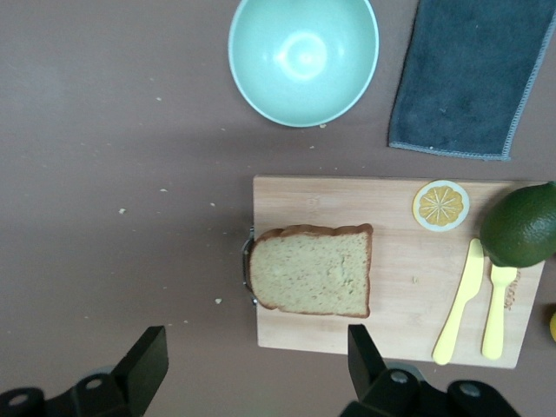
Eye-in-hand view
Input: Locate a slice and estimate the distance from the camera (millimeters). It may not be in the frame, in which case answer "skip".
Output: (313, 268), 393 millimeters
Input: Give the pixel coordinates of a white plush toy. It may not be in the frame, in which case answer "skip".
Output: skip
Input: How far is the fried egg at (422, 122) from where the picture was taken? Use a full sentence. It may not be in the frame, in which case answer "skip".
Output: skip
